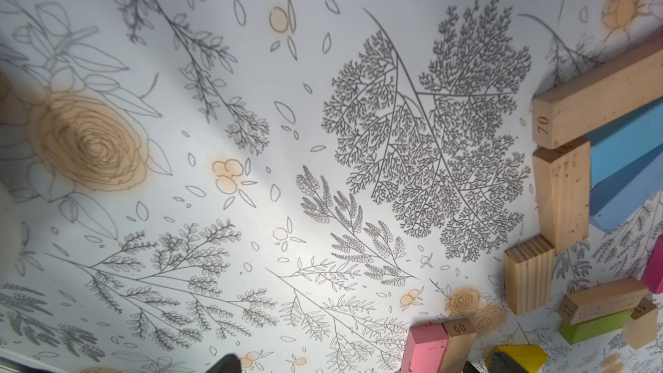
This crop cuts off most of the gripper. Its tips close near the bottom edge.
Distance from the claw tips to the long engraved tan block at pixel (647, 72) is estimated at 19 cm.
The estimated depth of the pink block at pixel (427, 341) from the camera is 20 cm.
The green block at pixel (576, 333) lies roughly 26 cm from the fingertips.
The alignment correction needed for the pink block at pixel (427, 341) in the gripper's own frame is 5 cm right and 9 cm down.
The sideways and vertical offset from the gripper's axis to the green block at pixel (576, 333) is 21 cm right and 12 cm down.
